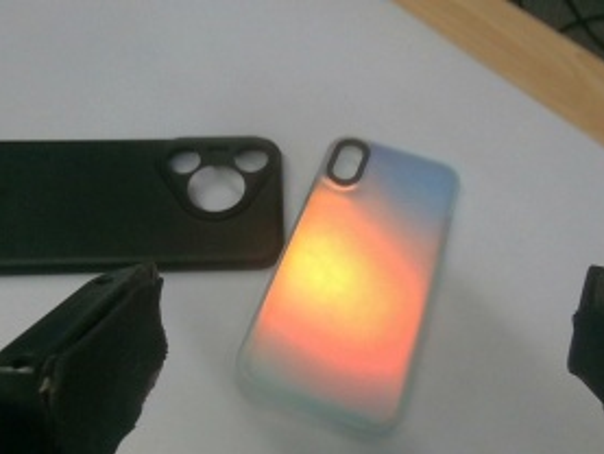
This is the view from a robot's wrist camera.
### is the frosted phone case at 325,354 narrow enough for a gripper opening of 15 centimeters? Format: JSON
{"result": true}

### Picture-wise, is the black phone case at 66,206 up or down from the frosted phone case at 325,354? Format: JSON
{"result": "up"}

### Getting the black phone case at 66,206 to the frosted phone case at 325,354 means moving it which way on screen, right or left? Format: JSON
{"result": "right"}

